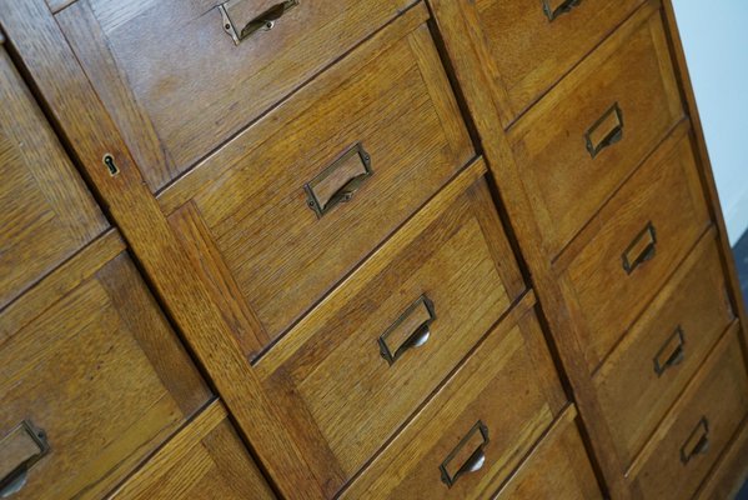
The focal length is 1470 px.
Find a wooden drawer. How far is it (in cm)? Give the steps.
Position in the image: (320, 175)
Opposite edges: (215, 288), (440, 63)
Size in pixels = sqrt((440 - 215)**2 + (288 - 63)**2) = 318 px
Real size ~ 32.7 cm
Depth = focal length * real size / size in pixels = 1470 * 32.7 / 318 = 151.2 cm
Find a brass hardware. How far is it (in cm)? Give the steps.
Position in the image: (336, 175)
Opposite edges: (310, 208), (367, 153)
Size in pixels = sqrt((367 - 310)**2 + (208 - 153)**2) = 79 px
Real size ~ 8.3 cm
Depth = focal length * real size / size in pixels = 1470 * 8.3 / 79 = 154.4 cm
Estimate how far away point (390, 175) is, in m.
1.588
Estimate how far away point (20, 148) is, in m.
1.298
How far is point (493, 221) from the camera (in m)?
1.718
